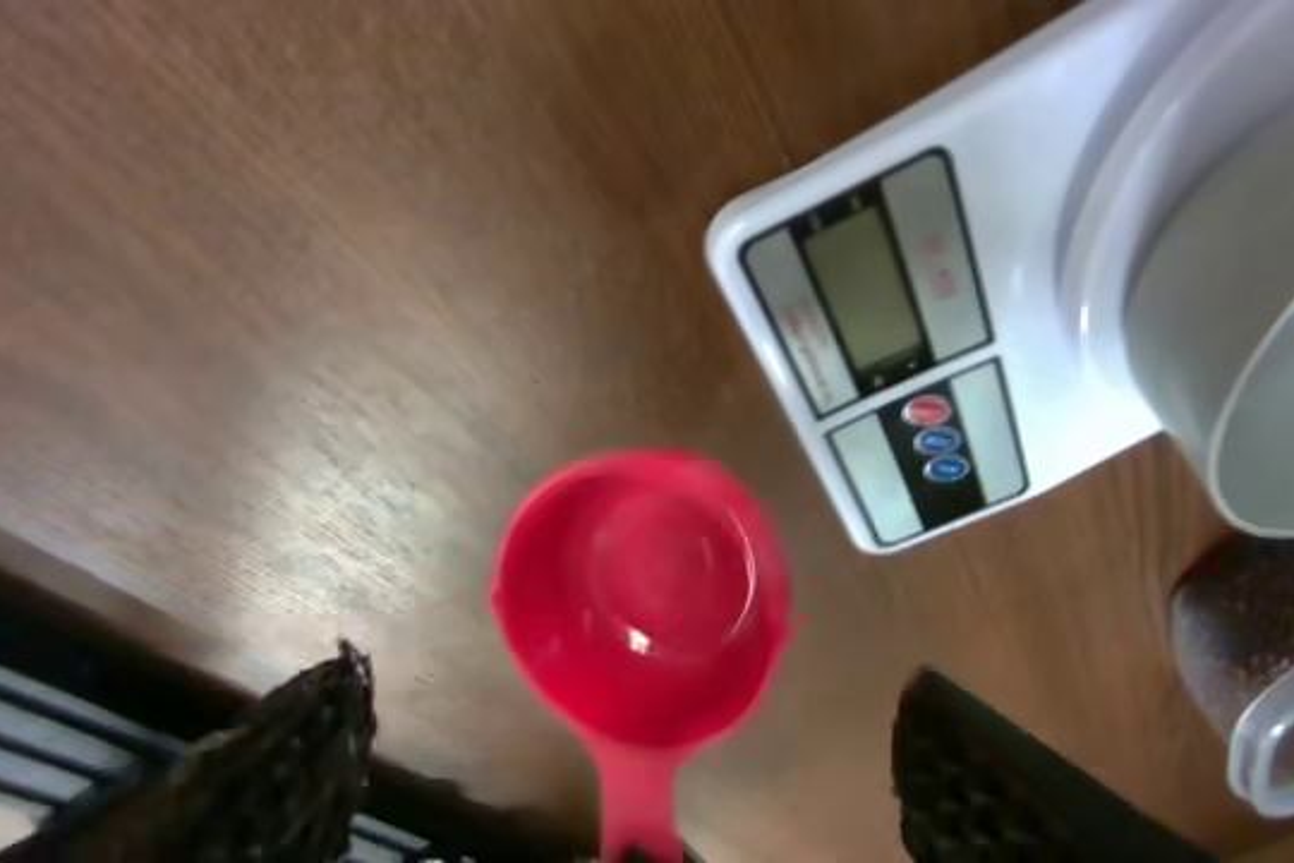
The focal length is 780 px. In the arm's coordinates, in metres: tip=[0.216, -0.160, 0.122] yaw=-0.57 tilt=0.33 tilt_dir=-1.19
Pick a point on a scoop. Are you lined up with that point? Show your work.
Scoop: pixel (641, 576)
Where the gripper would land: (504, 257)
Offset right in the picture ≈ 0.014 m
Offset up in the picture ≈ -0.035 m
Picture right, in the arm's axes = (cos(yaw), sin(yaw)) = (cos(-0.57), sin(-0.57)) = (0.842, -0.540)
Picture up, in the arm's axes = (-sin(yaw), cos(yaw)) = (0.540, 0.842)
Move = offset right × picture right + offset up × picture up = 0.014 × (0.842, -0.540) + (-0.035) × (0.540, 0.842) = (-0.007, -0.037) m
Goal = tip + move = (0.216, -0.160) + (-0.007, -0.037) = (0.209, -0.197) m
Length of the move = √((-0.007)² + (-0.037)²) = 0.038 m
Lined up (within 0.02 m)? 0.038 ≥ 0.02, so no
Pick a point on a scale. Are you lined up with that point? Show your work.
Scale: pixel (928, 264)
Where the gripper would land: (504, 257)
Offset right in the picture ≈ 0.109 m
Offset up in the picture ≈ -0.004 m
Picture right, in the arm's axes = (cos(yaw), sin(yaw)) = (cos(-0.57), sin(-0.57)) = (0.842, -0.540)
Picture up, in the arm's axes = (-sin(yaw), cos(yaw)) = (0.540, 0.842)
Move = offset right × picture right + offset up × picture up = 0.109 × (0.842, -0.540) + (-0.004) × (0.540, 0.842) = (0.090, -0.062) m
Goal = tip + move = (0.216, -0.160) + (0.090, -0.062) = (0.306, -0.222) m
Length of the move = √(0.090² + (-0.062)²) = 0.109 m
Lined up (within 0.02 m)? 0.109 ≥ 0.02, so no
